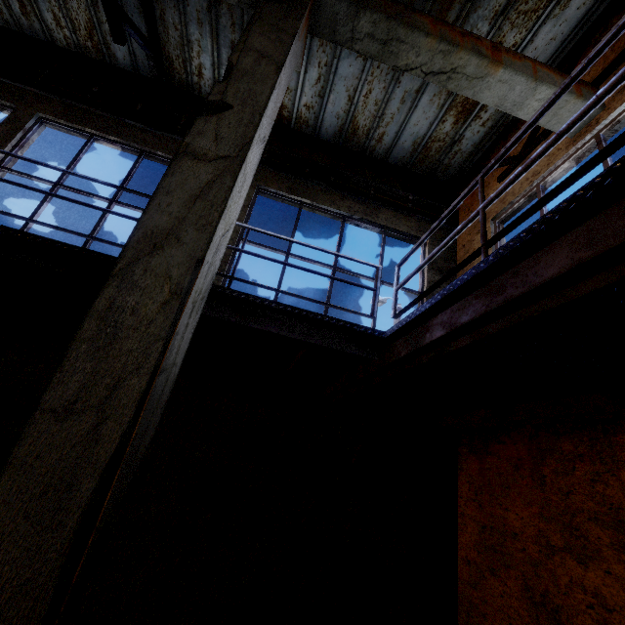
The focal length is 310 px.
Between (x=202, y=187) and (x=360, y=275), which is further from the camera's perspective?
(x=360, y=275)

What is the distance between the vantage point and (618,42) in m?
4.21

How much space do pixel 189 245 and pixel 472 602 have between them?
216 inches

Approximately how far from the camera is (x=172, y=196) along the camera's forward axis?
211 centimetres

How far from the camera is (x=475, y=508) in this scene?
14.5 ft

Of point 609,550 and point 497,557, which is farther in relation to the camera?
point 497,557

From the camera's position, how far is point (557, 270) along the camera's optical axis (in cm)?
133

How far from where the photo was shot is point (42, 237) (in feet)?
7.80

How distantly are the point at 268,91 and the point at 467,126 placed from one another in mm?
5362

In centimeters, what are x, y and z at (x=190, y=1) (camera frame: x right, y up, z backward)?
(-209, 535, -538)

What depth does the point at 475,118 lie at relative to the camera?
6.18 metres

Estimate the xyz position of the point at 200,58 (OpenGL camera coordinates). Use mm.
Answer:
(-2194, 4992, -6133)

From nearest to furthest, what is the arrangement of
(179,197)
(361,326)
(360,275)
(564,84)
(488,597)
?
(564,84) < (179,197) < (361,326) < (488,597) < (360,275)

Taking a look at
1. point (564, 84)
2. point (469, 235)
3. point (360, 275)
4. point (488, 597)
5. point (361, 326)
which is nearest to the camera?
point (564, 84)

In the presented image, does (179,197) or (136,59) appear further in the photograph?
(136,59)

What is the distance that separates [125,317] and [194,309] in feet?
1.44

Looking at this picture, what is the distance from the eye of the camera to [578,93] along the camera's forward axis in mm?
4094

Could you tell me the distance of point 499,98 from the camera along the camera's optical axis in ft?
14.0

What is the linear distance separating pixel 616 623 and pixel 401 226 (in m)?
6.07

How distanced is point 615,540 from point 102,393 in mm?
4315

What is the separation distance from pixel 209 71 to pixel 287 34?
4251mm

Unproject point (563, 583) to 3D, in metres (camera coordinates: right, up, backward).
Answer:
(2.51, -2.70, -3.12)

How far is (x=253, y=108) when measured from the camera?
2.61 metres
